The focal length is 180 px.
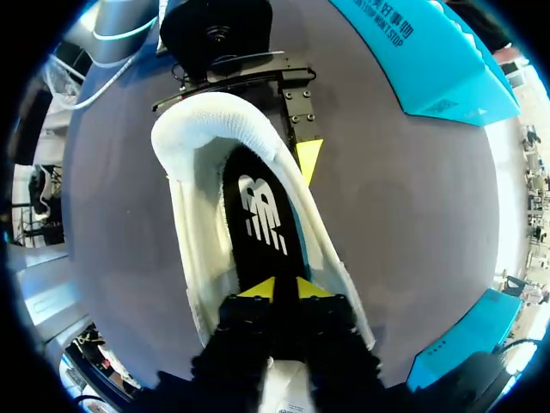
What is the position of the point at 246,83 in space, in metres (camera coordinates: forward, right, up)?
(0.115, -0.032, 0.101)

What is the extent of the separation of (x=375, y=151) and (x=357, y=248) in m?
0.11

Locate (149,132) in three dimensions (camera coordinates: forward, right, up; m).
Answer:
(0.155, -0.166, 0.094)

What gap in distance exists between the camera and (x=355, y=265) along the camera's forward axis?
0.573 ft

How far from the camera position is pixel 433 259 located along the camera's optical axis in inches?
7.18

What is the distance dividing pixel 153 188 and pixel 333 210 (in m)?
0.19

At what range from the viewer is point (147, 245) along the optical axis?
160 mm

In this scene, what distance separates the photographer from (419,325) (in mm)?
187

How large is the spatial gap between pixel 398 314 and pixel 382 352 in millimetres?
76

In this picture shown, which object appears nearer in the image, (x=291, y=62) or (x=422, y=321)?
(x=291, y=62)

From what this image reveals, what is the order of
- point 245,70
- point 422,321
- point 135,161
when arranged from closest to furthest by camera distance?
point 245,70
point 135,161
point 422,321

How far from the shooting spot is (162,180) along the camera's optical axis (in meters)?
0.16

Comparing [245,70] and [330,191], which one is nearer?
[245,70]

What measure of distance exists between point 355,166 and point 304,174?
72 millimetres

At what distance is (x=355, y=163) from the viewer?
171 mm

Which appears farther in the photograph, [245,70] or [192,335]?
[192,335]

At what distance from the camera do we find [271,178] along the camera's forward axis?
118 mm

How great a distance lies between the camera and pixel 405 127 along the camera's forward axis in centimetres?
17.3

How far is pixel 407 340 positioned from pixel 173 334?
35.1cm

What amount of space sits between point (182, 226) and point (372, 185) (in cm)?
17.3

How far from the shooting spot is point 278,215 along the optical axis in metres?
0.12

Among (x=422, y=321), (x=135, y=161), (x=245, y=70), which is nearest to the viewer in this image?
(x=245, y=70)

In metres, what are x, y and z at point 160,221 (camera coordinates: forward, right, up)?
(0.160, -0.137, -0.011)
